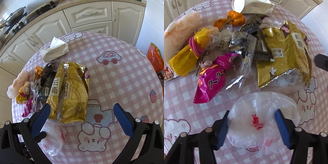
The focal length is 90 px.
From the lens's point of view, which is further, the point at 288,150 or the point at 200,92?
the point at 288,150

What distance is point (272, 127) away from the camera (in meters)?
0.109

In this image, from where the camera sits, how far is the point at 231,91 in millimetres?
140

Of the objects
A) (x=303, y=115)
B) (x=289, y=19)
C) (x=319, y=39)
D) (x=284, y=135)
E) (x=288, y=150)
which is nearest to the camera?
(x=284, y=135)

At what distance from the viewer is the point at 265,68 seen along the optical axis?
0.452ft

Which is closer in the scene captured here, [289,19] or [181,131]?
[181,131]

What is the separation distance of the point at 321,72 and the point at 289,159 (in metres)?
0.260

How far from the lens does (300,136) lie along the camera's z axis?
57 mm

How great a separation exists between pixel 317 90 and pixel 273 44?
17.5 centimetres

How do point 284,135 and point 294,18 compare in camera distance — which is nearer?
point 284,135

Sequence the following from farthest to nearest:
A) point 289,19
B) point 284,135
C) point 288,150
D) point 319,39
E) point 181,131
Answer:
1. point 319,39
2. point 289,19
3. point 288,150
4. point 181,131
5. point 284,135

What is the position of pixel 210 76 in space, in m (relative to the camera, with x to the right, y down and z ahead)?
(-0.044, -0.007, 0.106)

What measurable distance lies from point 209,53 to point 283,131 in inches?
6.10

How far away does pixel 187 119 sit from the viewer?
0.115 metres

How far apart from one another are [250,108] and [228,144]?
0.251 feet

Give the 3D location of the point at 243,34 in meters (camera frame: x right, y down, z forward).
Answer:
(-0.004, -0.070, 0.122)

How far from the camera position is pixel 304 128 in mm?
157

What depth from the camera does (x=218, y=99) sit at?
13.3 centimetres

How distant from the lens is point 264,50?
12.8 centimetres

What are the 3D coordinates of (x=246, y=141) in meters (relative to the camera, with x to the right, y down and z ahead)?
(-0.001, 0.082, 0.108)

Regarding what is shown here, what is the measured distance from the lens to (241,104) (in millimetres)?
114

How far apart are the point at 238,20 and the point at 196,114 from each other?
17.2cm

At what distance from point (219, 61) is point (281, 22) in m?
0.213
